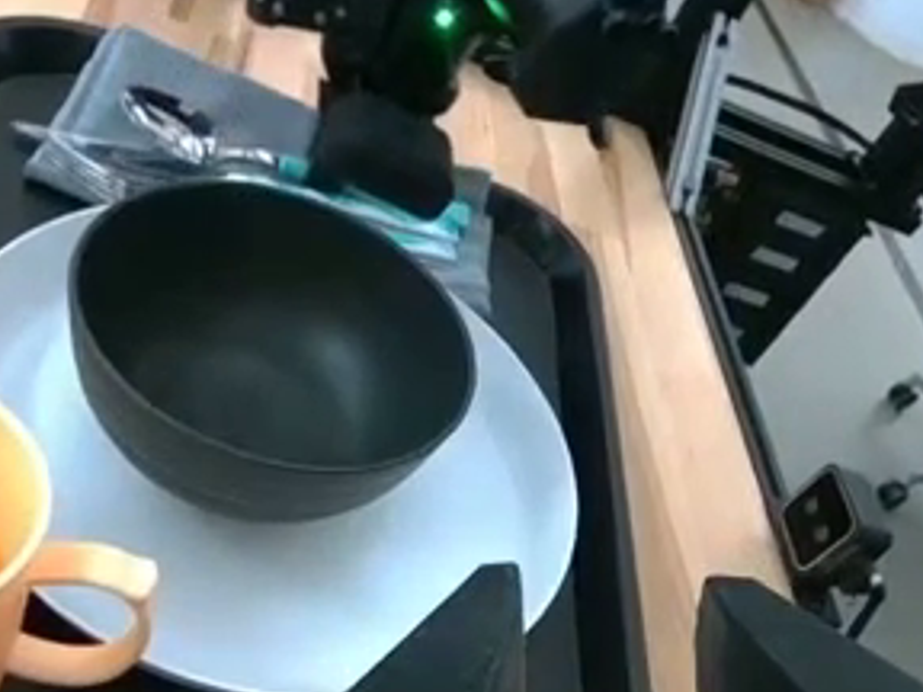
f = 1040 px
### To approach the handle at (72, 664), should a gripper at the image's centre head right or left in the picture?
Left

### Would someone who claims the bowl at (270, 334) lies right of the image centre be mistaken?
Yes

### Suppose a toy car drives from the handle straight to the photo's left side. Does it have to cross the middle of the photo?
No

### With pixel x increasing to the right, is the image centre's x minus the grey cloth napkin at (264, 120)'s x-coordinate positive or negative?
Positive

